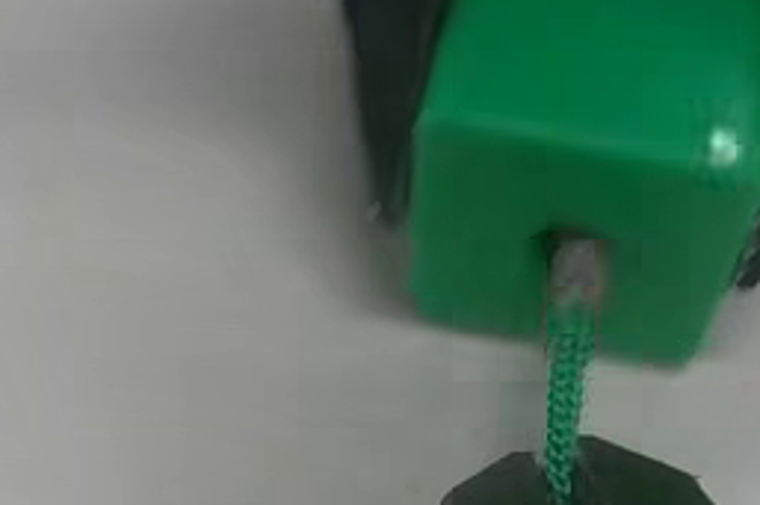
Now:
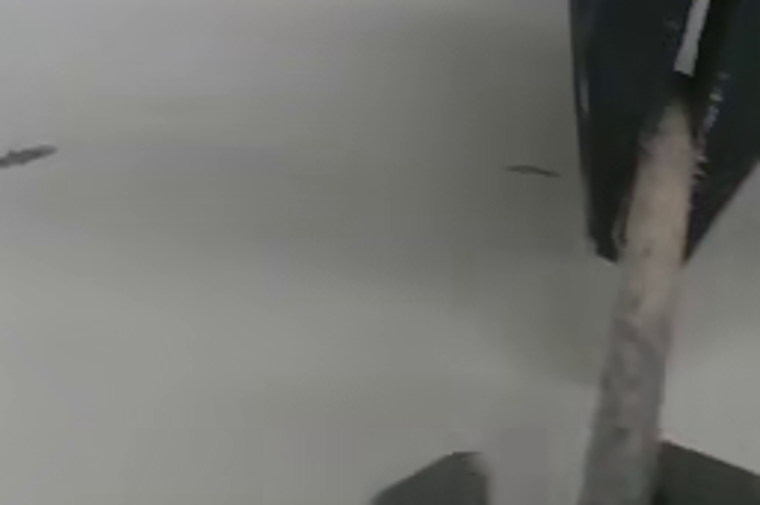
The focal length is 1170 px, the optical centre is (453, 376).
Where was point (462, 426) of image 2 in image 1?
hidden
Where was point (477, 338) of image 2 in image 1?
hidden
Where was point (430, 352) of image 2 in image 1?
hidden
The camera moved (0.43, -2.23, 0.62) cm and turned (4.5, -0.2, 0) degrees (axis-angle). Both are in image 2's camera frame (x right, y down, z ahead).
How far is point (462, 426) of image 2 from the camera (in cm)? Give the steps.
Match in image 1: hidden, so can't triangulate
Estimated depth ≈ 11.9 cm
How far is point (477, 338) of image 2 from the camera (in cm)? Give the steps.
Match in image 1: hidden, so can't triangulate
Estimated depth ≈ 12.5 cm
